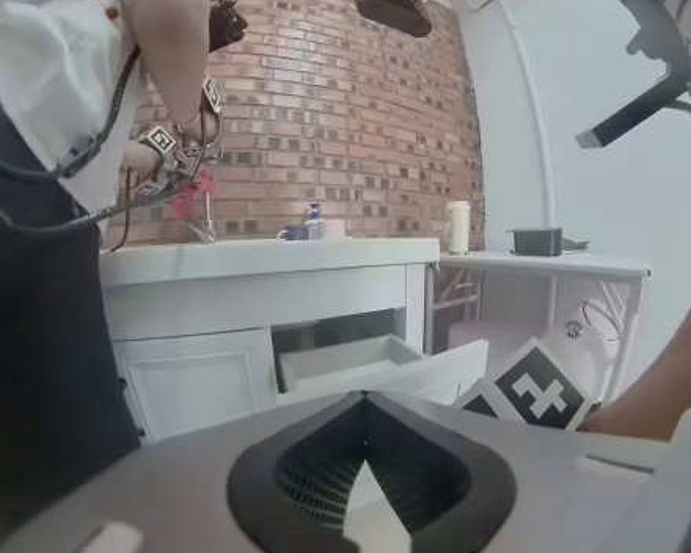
the depth at the point at [490, 233]? Answer in mm.

It's about 1235 millimetres away.

Guess how far the point at [402, 357] is from the lens. Answer in mm.

Close to 479 millimetres.

Compare the depth of the open drawer located at [355, 360] and the point at [292, 175]; which is closer to the camera?

Going with the open drawer located at [355, 360].

Which of the point at [563, 115] and the point at [500, 98] is the camera farther from?

The point at [500, 98], by depth.

What's the distance to the point at [503, 222] from the camera position? Answer in mm.

The point at [503, 222] sits about 1148 millimetres away.

